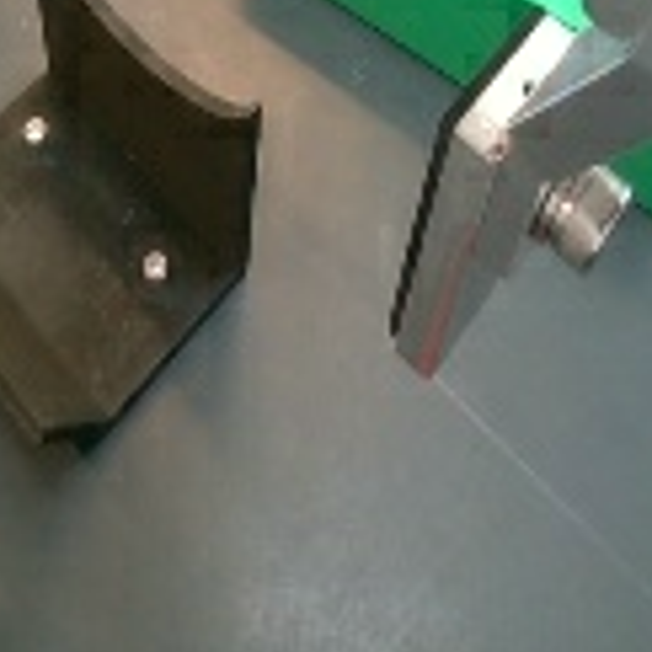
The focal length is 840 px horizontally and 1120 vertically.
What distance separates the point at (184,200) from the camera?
13.1 inches.
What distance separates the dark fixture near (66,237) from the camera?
12.9 inches.
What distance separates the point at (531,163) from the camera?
4.7 inches.
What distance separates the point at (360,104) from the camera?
15.3 inches.
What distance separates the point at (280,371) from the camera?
12.9 inches.
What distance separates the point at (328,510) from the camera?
12.1 inches.
